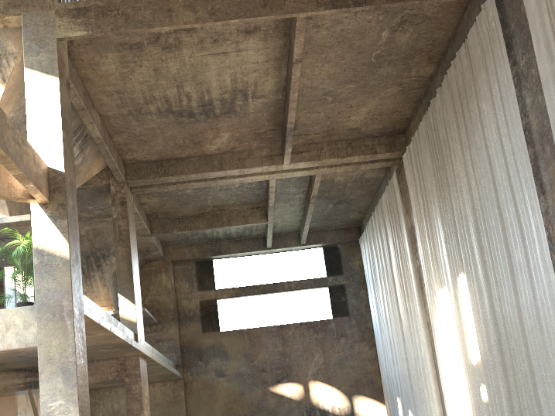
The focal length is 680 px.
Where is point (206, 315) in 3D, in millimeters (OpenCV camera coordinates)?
(-2945, 4460, 27772)

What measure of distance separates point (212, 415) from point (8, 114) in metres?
16.5

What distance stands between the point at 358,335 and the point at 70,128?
58.9ft

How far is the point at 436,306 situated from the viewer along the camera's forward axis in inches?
699

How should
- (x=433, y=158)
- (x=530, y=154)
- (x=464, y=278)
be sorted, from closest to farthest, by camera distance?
(x=530, y=154) < (x=464, y=278) < (x=433, y=158)

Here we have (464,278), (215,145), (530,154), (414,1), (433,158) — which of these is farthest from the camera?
(215,145)

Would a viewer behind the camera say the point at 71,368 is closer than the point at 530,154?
Yes

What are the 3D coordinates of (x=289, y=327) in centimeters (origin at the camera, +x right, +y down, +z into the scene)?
(48, 492, 2770)

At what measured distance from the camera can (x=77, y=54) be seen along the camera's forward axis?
14154 millimetres

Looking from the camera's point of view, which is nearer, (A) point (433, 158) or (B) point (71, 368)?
(B) point (71, 368)

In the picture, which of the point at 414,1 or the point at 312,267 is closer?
the point at 414,1

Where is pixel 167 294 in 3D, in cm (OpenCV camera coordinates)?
(-452, 355, 2768)

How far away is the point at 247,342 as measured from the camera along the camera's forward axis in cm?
2745

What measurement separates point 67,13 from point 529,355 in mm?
10384

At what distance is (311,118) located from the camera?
18392 millimetres

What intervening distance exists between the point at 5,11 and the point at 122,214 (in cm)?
749

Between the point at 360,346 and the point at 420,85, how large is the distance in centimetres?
1333

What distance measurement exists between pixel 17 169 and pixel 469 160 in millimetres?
9001

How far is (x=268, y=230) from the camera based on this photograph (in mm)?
25812

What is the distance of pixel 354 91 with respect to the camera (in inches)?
680

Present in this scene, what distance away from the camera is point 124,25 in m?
12.7

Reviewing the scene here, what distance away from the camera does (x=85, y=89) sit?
608 inches

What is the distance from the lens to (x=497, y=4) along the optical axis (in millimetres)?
12904
